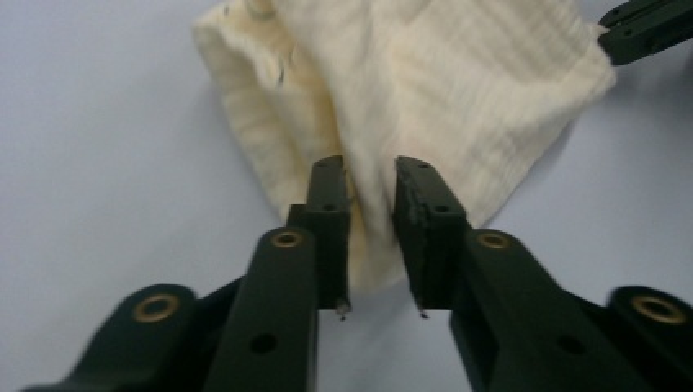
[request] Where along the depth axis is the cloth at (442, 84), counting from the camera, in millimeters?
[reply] I'd say 117 mm.
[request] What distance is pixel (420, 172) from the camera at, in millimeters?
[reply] Looks like 96 mm.
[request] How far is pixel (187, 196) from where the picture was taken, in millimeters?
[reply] Its depth is about 141 mm.
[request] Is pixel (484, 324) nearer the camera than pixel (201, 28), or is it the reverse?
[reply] Pixel (484, 324) is closer.
